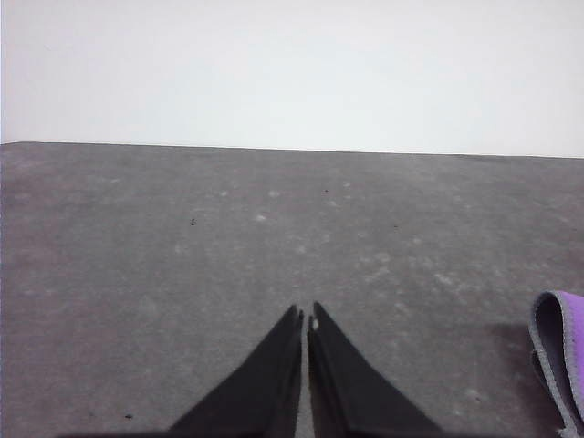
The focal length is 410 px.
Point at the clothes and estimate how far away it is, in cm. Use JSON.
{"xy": [558, 350], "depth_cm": 28.2}
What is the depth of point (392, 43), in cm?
67.6
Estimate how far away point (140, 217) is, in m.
0.47
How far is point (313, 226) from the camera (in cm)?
48.2
